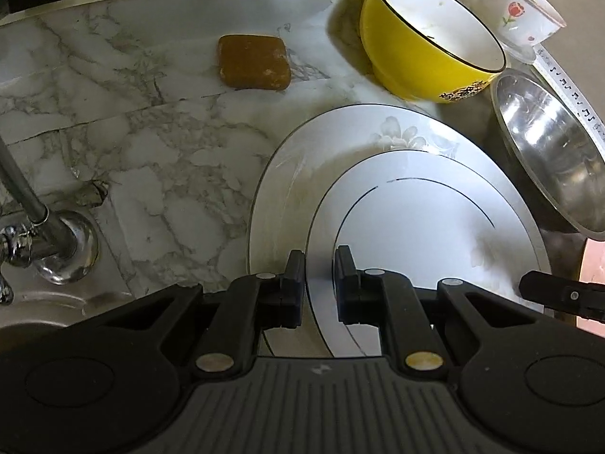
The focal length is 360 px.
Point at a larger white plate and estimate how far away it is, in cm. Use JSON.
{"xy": [324, 150], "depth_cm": 18.8}
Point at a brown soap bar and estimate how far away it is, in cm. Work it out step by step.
Position in the image: (253, 61)
Edges: (217, 61), (289, 64)
Size in the image = √((289 − 217)² + (64 − 61)²) = 72 px
Physical size ≈ 5.1 cm
Distance from the camera = focal length × physical size ÷ size in the image = 360 × 5.1 ÷ 72 = 25.5 cm
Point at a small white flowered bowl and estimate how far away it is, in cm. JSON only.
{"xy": [522, 6], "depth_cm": 26.2}
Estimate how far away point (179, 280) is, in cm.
15.9
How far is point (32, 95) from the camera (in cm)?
17.2
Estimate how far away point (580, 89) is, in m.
0.328
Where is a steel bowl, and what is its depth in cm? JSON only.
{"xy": [558, 154], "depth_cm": 31.8}
